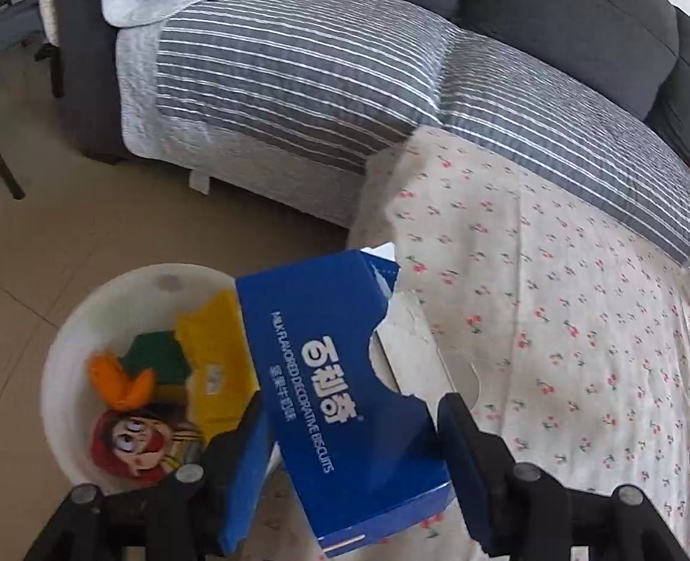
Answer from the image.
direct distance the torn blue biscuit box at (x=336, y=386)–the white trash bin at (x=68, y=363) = 23.5 cm
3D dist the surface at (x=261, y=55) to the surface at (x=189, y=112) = 16.9 cm
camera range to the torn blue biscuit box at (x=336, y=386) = 10.8 cm
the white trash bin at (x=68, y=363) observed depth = 21.8 cm
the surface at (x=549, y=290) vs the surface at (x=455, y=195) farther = the surface at (x=455, y=195)
